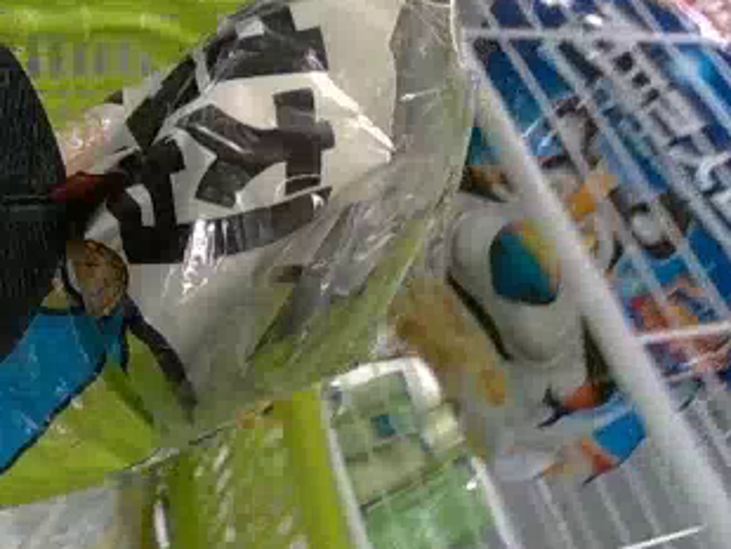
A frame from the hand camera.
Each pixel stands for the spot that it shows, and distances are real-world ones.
[INFO] Euclidean the spot at pixel [729, 215]–the spot at pixel [578, 69]: 12.4cm
[INFO] Euclidean the spot at pixel [10, 12]–the spot at pixel [699, 121]: 33.8cm
[INFO] Euclidean the spot at pixel [703, 192]–the spot at pixel [677, 307]: 6.1cm
[INFO] the spot at pixel [104, 533] depth: 54.0cm
[INFO] distance from camera to the spot at pixel [578, 69]: 52.6cm
[INFO] the spot at pixel [703, 192] distance to camera: 47.4cm
[INFO] closer one (the spot at pixel [10, 12], the spot at pixel [677, 307]): the spot at pixel [10, 12]
[INFO] lens-to-spot at pixel [699, 121] distance: 48.0cm
